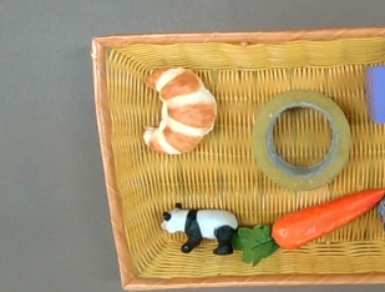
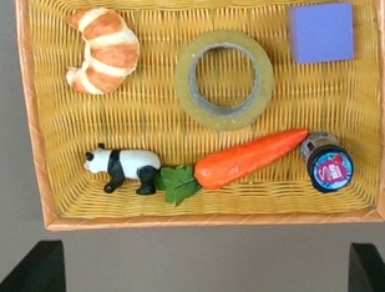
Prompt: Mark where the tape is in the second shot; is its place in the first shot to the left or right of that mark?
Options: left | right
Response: right

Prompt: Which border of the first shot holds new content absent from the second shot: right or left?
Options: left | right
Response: left

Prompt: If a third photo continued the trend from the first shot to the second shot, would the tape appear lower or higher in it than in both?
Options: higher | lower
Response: higher

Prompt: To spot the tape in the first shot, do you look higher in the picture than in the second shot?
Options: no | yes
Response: no

